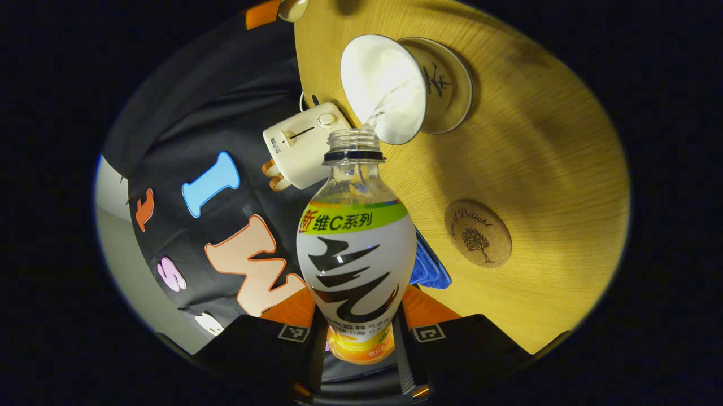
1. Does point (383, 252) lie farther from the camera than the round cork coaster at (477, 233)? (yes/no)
no
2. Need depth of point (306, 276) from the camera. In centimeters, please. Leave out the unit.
7
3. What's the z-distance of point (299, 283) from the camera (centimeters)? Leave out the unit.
54
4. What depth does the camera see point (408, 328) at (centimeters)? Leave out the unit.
7
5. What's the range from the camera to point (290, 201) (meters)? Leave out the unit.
0.58
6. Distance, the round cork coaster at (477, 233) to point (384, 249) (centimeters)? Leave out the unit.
17
